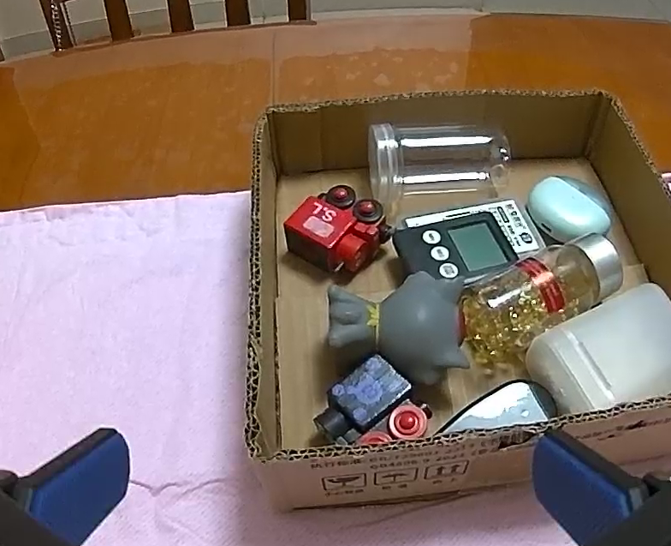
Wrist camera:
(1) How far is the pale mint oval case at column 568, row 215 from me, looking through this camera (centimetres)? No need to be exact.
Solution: 39 centimetres
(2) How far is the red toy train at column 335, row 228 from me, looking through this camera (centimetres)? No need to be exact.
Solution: 38 centimetres
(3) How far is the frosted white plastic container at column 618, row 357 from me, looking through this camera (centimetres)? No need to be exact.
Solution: 30 centimetres
